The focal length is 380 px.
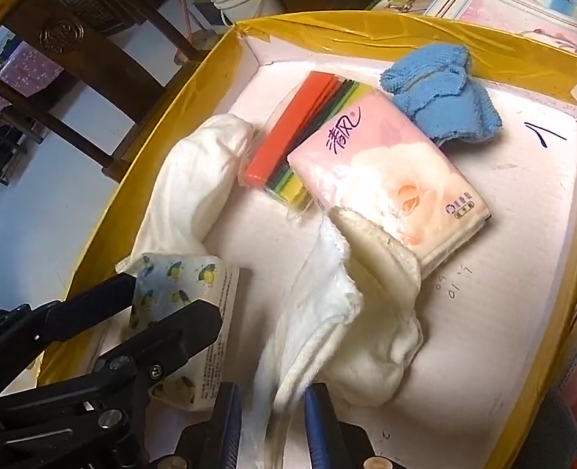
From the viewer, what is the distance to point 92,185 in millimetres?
1976

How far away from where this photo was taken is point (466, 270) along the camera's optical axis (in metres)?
0.152

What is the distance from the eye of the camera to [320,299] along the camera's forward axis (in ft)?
0.386

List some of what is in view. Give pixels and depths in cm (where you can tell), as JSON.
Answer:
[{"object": "white cloth", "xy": [336, 326], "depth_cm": 11.2}, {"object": "tissue pack", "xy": [186, 295]}]

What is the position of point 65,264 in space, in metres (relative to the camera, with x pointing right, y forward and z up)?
(-1.187, 1.757, -0.121)

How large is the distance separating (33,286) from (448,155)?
91.32 inches

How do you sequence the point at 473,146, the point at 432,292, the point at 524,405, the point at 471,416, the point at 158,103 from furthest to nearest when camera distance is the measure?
1. the point at 158,103
2. the point at 473,146
3. the point at 432,292
4. the point at 471,416
5. the point at 524,405

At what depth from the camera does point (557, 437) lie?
9.0 centimetres

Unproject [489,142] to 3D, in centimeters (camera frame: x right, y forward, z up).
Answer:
(10.4, 17.2, 5.1)

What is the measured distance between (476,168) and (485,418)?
11.6cm

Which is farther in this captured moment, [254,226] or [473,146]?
[254,226]

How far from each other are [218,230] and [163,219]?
32 mm

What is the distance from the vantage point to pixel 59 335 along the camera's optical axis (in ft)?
0.514

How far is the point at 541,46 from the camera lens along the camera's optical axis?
13.7cm

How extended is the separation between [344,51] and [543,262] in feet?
0.561

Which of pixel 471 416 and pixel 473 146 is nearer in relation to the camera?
pixel 471 416

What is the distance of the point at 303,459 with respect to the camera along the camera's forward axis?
144mm

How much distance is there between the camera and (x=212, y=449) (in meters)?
0.079
